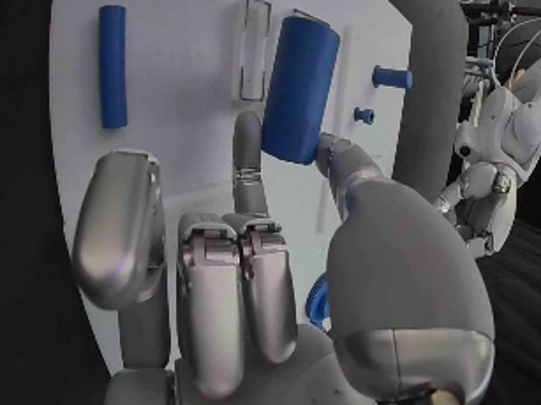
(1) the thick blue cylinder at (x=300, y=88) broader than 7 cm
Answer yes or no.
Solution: no
